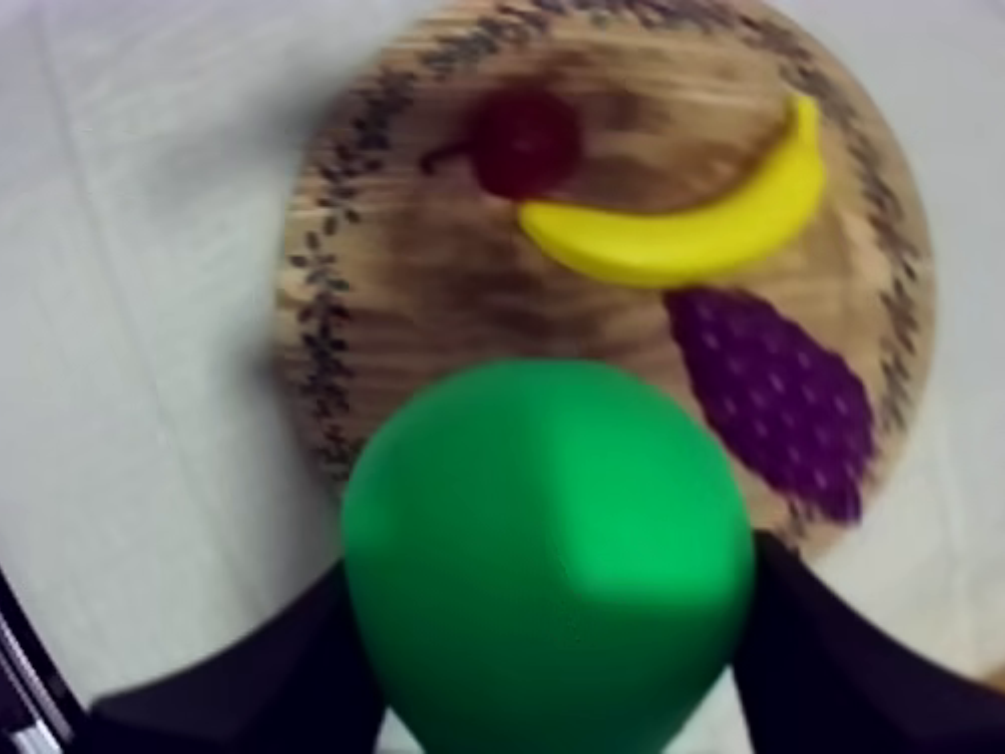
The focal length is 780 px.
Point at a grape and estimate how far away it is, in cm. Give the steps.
Location: (783, 392)
Edge pixels: (666, 305), (866, 473)
Apparent span = sqrt((866 - 666)^2 + (473 - 305)^2) = 261 px
Physical span ≈ 11.3 cm
Depth = focal length * physical span / apparent span = 780 * 11.3 / 261 = 33.8 cm
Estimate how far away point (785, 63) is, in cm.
33.7
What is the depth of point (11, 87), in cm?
26.1
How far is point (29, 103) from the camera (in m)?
0.264
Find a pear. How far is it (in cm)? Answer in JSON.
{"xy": [540, 526], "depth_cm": 9.5}
